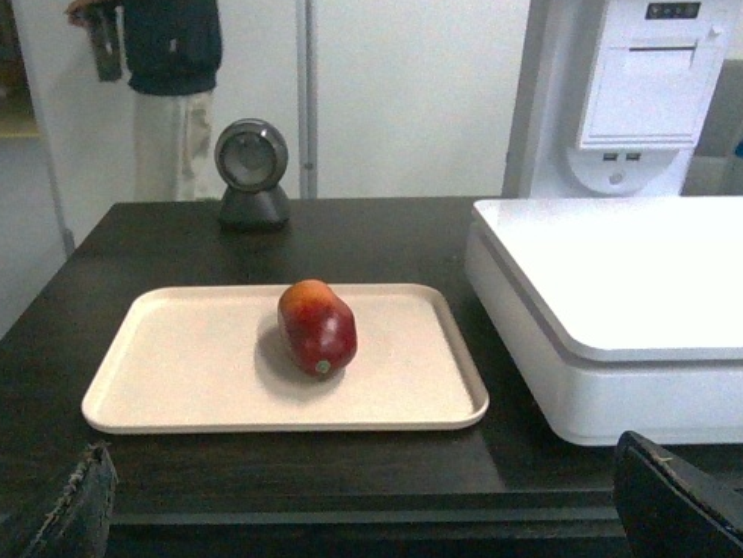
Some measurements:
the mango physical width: 0.06 m
